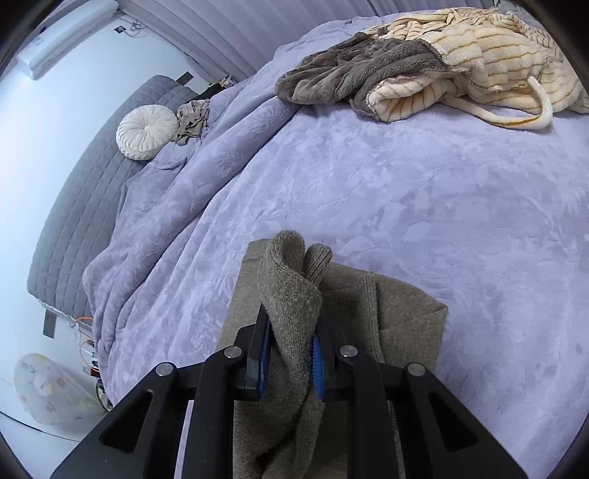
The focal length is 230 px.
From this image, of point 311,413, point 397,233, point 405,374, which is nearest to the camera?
point 405,374

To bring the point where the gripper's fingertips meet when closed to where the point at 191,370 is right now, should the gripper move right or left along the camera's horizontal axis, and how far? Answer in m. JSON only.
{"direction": "left", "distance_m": 0.038}

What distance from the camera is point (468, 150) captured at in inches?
6.69

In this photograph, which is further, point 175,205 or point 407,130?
point 175,205

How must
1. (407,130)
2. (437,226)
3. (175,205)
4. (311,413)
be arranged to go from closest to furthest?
(311,413), (437,226), (407,130), (175,205)

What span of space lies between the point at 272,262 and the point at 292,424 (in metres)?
0.080

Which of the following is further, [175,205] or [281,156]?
[175,205]

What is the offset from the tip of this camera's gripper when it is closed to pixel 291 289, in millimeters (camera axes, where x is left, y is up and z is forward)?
(0, 20, -33)

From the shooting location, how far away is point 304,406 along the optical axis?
88 mm

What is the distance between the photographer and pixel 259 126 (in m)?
0.437

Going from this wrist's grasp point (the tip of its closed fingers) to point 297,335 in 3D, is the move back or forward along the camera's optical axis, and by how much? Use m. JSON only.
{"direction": "back", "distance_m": 0.039}

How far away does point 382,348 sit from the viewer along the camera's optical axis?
0.533 ft

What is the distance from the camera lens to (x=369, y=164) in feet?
0.843

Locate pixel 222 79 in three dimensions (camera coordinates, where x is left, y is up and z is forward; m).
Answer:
(0.564, 1.462, 1.450)

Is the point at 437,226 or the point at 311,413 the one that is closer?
the point at 311,413

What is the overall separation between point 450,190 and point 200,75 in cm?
221.5

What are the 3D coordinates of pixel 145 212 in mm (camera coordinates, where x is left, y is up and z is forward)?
(594, 161, 796)

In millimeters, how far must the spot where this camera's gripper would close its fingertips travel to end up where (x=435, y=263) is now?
137

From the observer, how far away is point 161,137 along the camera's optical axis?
942 millimetres

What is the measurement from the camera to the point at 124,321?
1.714ft

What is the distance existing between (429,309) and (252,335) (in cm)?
14.4

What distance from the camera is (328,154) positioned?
1.034 ft

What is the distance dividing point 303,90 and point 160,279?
510 mm

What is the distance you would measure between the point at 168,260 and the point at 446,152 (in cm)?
55.4

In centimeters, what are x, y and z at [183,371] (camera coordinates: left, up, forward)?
(4.0, -4.5, 7.1)

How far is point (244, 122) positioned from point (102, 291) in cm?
73.4

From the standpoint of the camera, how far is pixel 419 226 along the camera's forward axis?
188 mm
